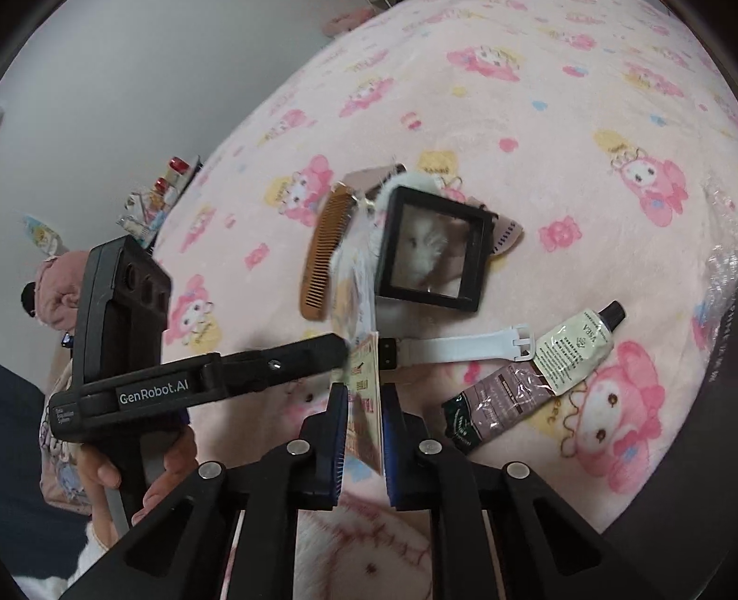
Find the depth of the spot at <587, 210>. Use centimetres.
Around 15.4cm.
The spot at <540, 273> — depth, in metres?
Around 0.160m.
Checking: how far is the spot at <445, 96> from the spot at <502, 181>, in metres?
I'd say 0.130m.
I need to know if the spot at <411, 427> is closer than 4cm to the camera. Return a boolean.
false
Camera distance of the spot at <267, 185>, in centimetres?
The camera is 33.0cm from the spot at <267, 185>.
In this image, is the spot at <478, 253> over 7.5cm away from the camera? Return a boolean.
true
